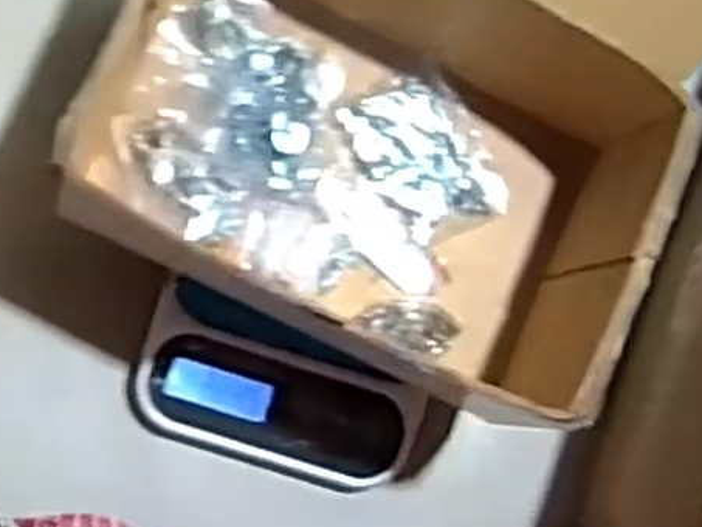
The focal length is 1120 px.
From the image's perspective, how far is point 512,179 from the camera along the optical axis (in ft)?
1.983

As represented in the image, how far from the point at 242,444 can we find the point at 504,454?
144 mm

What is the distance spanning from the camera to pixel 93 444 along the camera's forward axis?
1.854 feet

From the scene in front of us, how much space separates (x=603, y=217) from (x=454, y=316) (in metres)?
0.088

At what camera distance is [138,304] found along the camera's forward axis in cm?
56.4

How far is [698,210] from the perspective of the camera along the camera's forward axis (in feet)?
2.197

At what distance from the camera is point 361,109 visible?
1.866 feet

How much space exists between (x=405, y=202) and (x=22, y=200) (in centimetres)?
19.3

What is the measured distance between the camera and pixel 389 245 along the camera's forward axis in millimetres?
573

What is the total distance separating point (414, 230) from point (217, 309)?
10.7 centimetres

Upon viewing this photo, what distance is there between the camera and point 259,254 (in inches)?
21.54

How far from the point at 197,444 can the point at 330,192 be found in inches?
5.78

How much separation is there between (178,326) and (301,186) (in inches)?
3.65

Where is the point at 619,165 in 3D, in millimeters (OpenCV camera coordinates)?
(134, -49, 596)

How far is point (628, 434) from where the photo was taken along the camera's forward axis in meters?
0.634

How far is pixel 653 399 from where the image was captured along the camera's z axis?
2.064 feet

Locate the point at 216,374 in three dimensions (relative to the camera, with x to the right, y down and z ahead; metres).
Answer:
(-0.068, 0.056, 0.563)

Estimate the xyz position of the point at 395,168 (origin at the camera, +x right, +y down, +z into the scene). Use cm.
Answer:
(2.1, -4.7, 57.6)
